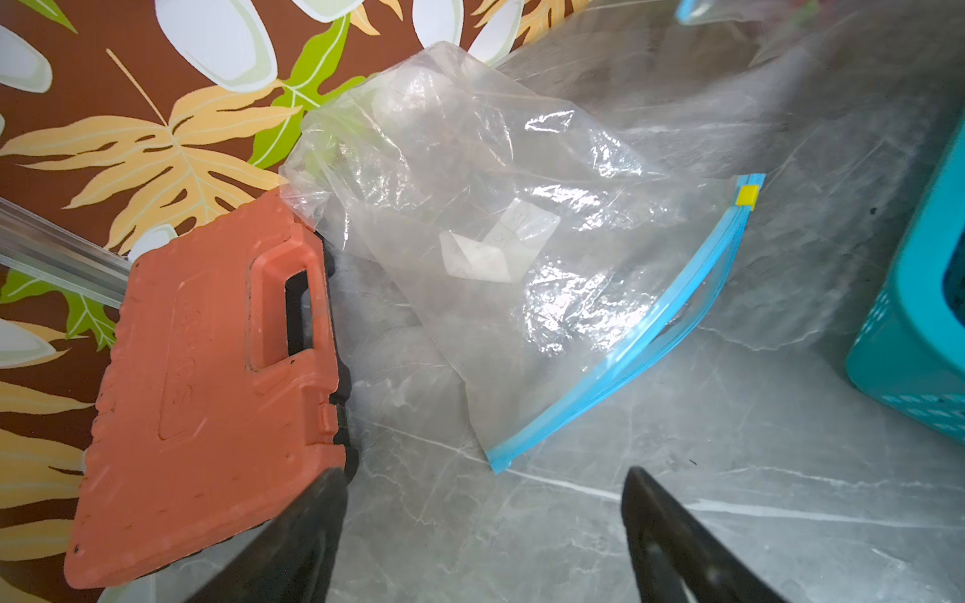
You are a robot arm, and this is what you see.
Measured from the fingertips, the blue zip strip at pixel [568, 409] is 12.5 centimetres away.
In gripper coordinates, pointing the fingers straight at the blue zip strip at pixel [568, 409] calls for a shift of 5.4 centimetres right and 6.3 centimetres down.
